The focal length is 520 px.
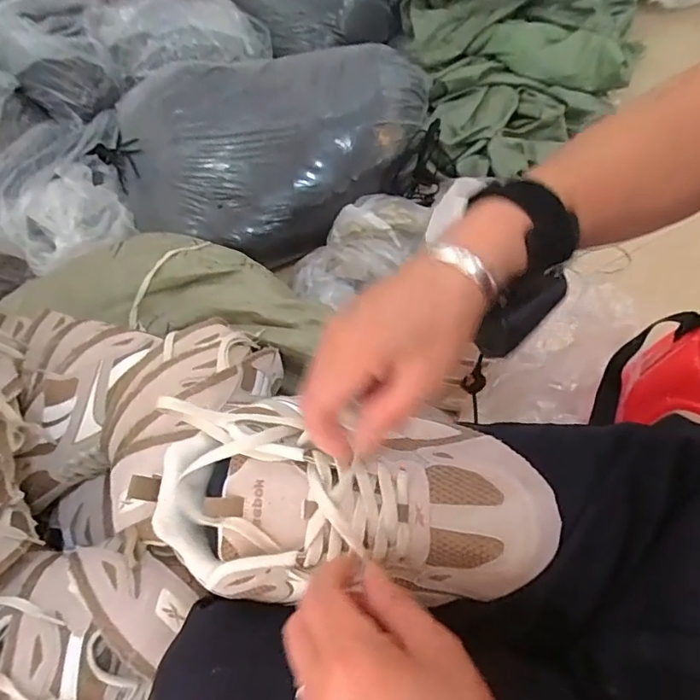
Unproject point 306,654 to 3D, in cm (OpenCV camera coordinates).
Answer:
(-2.0, 13.7, 23.2)

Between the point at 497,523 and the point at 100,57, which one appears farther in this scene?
the point at 100,57

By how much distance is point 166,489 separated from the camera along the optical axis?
1.110 ft

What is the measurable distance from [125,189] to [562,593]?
913 millimetres

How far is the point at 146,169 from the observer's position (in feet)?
2.943

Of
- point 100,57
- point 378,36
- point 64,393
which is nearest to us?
point 64,393

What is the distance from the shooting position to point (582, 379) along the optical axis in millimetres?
725

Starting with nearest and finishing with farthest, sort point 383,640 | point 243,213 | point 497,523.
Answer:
point 383,640 < point 497,523 < point 243,213

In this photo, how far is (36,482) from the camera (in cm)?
51.3

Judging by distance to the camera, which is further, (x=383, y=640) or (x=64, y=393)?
(x=64, y=393)

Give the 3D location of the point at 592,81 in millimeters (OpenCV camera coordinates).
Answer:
(492, -546, 1050)

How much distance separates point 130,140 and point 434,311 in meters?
0.856

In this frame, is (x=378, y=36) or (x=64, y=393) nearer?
(x=64, y=393)

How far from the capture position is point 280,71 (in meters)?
0.924

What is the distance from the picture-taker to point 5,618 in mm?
416

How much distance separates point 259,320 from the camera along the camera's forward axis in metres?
0.628

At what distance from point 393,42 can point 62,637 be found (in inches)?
48.09

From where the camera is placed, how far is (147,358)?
0.504 m

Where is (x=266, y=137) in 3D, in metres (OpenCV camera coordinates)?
(-0.141, -0.362, 0.876)

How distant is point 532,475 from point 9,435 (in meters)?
0.430

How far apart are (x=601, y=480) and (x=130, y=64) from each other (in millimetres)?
1090

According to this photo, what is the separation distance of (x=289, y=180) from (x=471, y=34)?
0.639 metres

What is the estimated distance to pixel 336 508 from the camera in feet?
0.987
